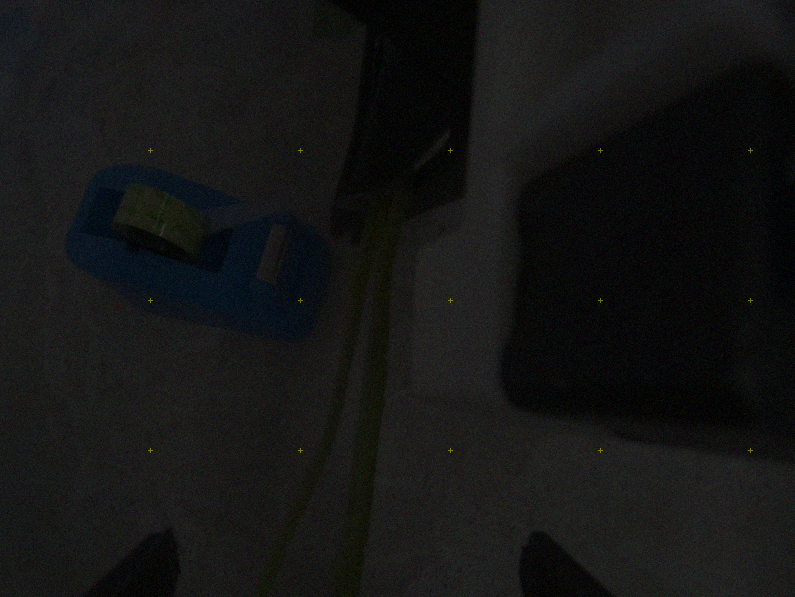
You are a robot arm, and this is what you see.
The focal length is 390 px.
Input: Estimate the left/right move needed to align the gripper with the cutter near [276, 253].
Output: Left: 0.031 m.
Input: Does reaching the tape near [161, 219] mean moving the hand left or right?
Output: Left.
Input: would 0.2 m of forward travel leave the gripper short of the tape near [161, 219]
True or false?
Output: False.
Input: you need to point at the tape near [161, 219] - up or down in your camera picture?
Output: Up.
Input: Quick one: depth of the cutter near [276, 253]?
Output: Approximately 0.166 m.
